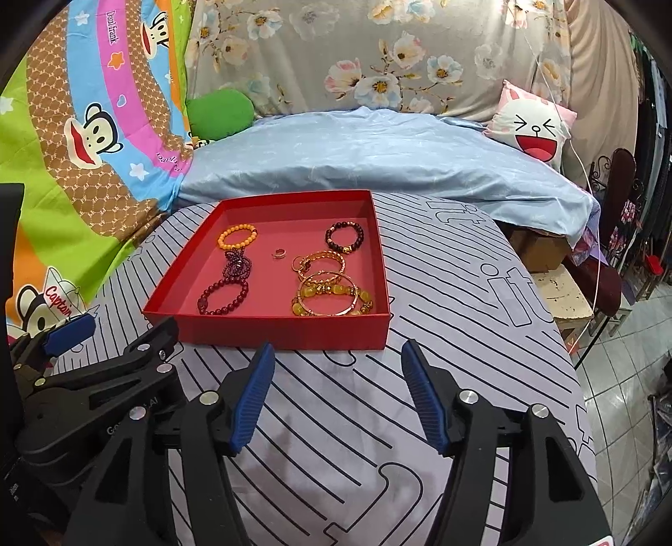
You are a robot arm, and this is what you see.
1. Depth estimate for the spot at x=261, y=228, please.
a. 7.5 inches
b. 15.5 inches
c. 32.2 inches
b
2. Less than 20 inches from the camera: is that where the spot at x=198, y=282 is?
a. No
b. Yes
b
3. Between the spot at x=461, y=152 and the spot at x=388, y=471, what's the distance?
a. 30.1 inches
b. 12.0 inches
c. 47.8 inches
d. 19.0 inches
a
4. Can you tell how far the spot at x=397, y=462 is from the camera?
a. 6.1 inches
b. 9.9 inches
a
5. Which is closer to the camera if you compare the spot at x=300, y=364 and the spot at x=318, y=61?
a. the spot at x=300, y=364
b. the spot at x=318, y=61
a
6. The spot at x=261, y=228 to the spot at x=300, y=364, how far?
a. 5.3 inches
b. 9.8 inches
b
